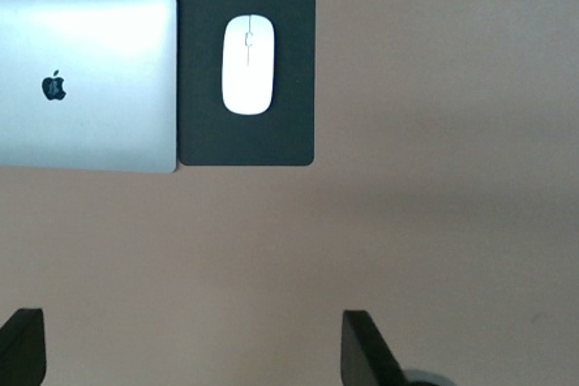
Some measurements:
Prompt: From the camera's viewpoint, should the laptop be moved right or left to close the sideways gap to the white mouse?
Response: right

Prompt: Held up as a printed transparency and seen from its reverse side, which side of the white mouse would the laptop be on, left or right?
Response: right

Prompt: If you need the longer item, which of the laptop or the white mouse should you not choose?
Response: the white mouse

